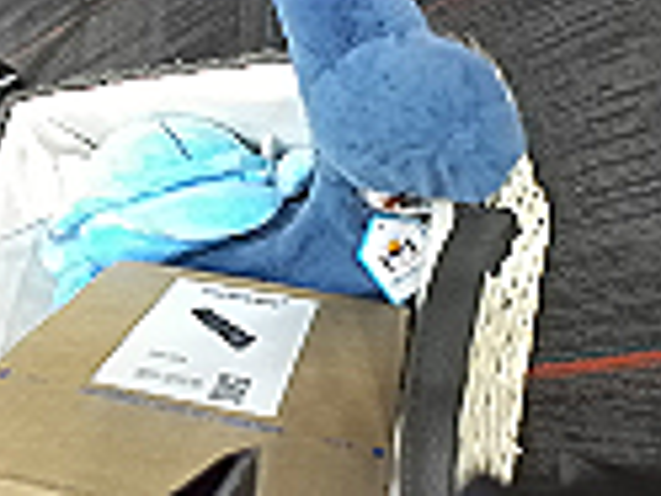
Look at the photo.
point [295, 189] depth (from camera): 28.9 centimeters
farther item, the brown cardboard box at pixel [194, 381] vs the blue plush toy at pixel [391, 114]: the brown cardboard box
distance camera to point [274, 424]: 17.2 centimeters
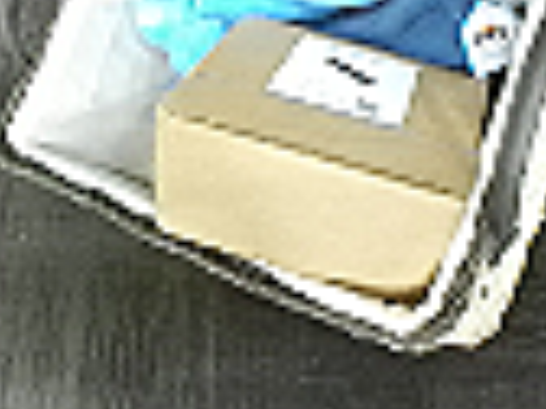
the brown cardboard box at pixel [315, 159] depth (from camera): 27.9 centimeters
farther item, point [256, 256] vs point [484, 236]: point [256, 256]
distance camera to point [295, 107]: 31.0 centimeters
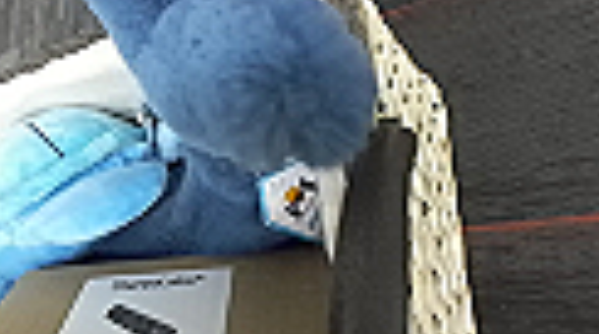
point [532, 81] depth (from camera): 55.9 centimeters
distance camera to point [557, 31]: 55.1 centimeters
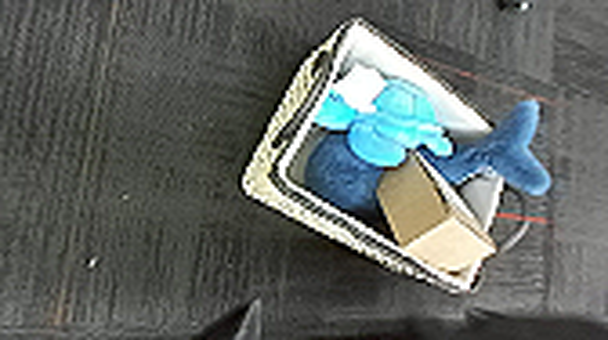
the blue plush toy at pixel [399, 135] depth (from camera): 49.1 centimeters
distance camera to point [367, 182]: 49.6 centimeters
